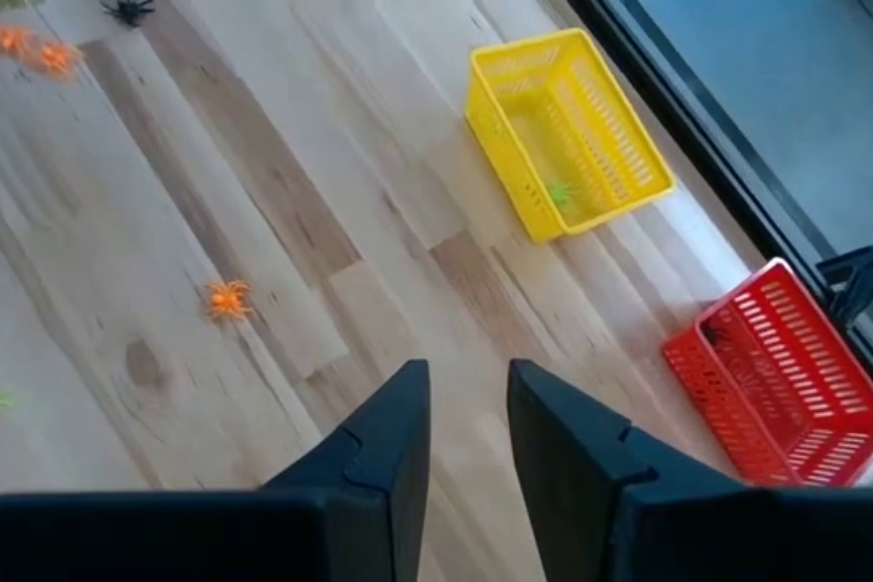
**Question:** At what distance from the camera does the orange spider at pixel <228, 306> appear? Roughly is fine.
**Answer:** Depth: 0.33 metres.

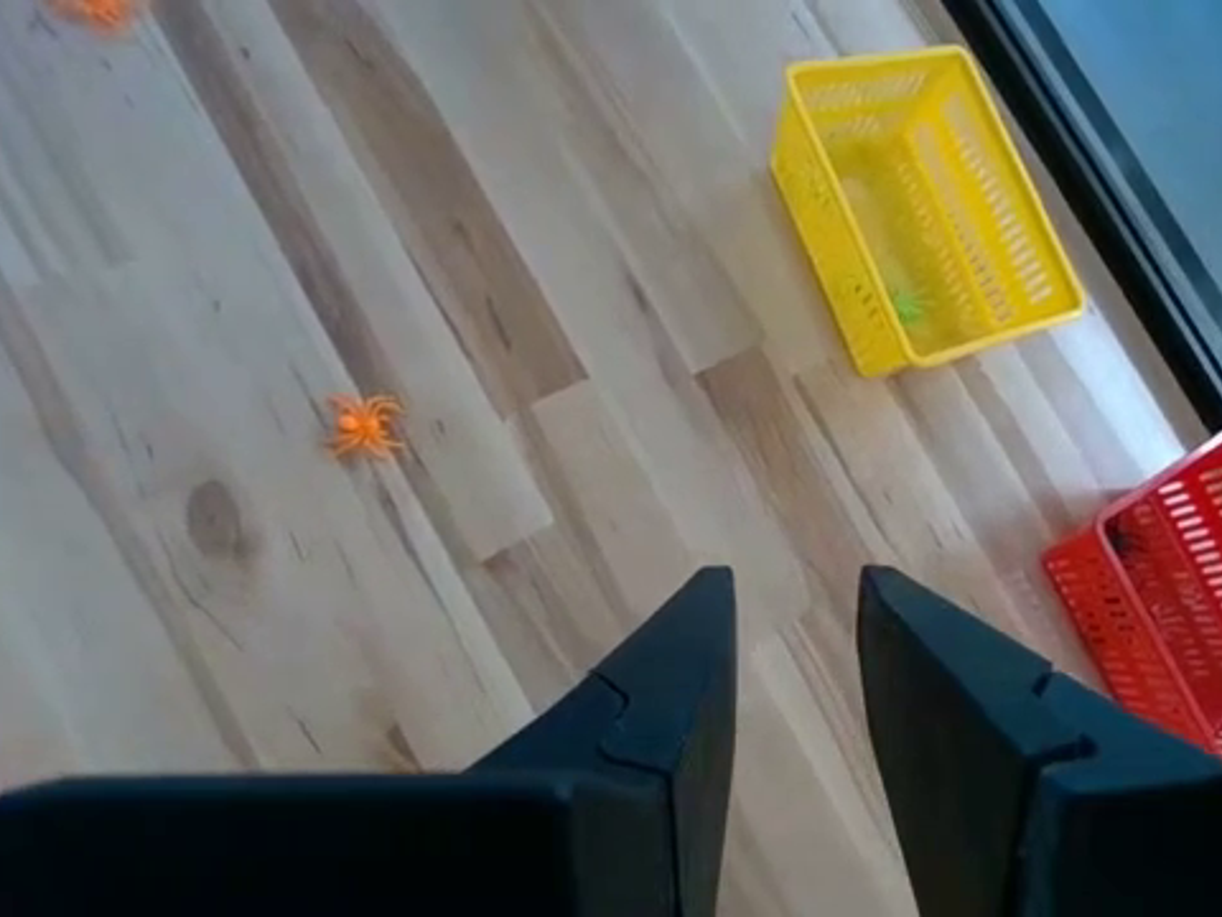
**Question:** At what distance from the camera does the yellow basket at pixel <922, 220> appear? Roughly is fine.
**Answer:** Depth: 0.45 metres.

